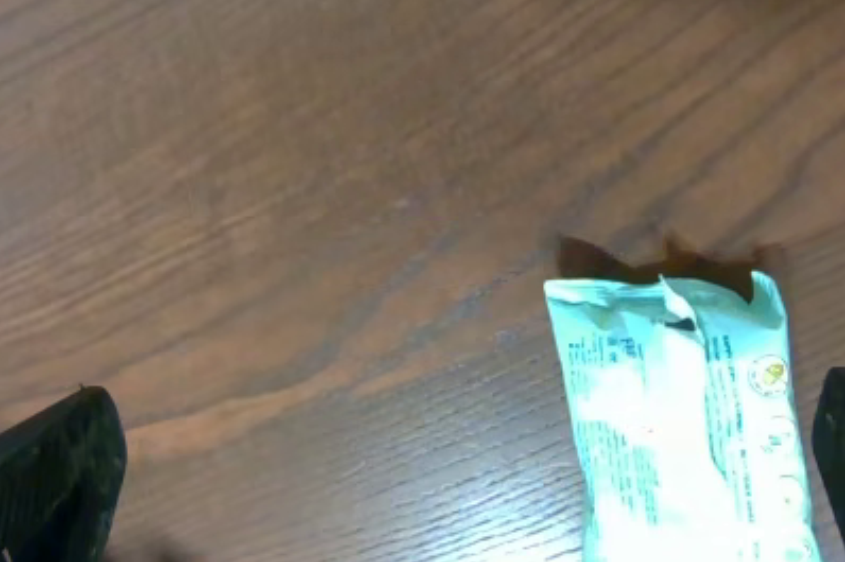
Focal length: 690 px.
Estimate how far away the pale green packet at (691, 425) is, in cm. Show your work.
True size ~ 6.8 cm
Opposite edges: (577, 441), (793, 411)
Size in the image = sqrt((793 - 577)**2 + (441 - 411)**2) = 218 px
Depth = focal length * true size / size in the image = 690 * 6.8 / 218 = 21.5 cm
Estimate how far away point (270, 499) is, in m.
0.284
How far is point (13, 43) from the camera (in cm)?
32.8
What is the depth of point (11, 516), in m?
0.074
